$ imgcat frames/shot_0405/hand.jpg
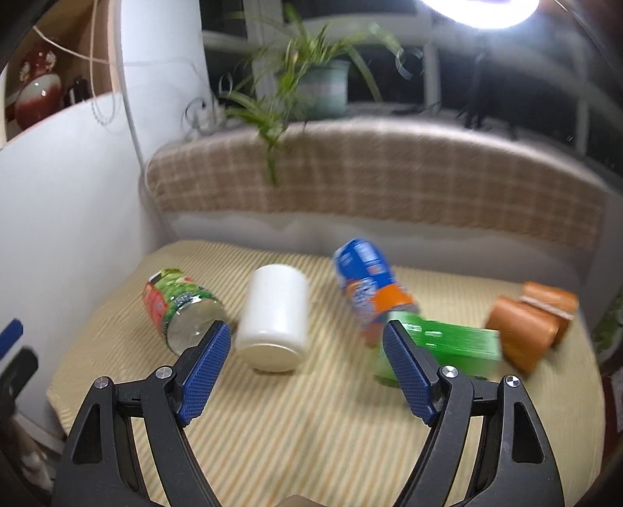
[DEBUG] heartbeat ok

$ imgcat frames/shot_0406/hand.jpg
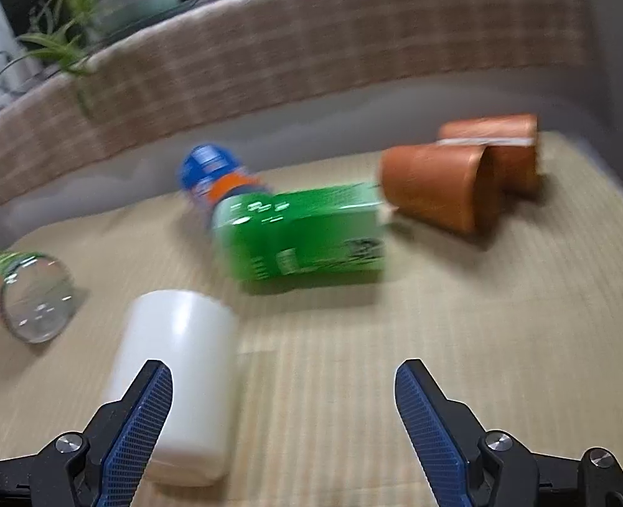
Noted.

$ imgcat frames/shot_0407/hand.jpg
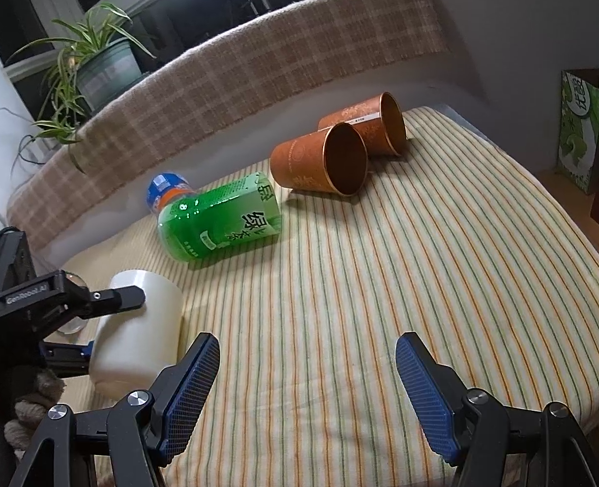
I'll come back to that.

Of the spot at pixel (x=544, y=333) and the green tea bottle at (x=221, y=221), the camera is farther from the green tea bottle at (x=221, y=221).
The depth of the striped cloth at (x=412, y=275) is 208 millimeters.
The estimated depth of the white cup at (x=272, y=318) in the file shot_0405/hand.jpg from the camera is 209 millimeters.
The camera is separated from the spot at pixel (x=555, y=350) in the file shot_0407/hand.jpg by 125 millimeters.
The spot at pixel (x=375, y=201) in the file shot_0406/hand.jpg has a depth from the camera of 248 millimeters.
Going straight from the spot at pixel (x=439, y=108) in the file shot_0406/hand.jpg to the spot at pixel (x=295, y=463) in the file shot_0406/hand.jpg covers 391 millimeters.
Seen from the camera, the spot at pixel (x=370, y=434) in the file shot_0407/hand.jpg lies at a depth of 143 millimeters.
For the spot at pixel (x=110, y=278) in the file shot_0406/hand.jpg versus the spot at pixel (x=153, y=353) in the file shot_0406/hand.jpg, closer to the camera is the spot at pixel (x=153, y=353) in the file shot_0406/hand.jpg.
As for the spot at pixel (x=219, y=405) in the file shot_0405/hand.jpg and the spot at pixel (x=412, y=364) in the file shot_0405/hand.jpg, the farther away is the spot at pixel (x=219, y=405) in the file shot_0405/hand.jpg.
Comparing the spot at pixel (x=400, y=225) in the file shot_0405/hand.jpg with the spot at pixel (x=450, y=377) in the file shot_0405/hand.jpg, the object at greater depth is the spot at pixel (x=400, y=225) in the file shot_0405/hand.jpg.
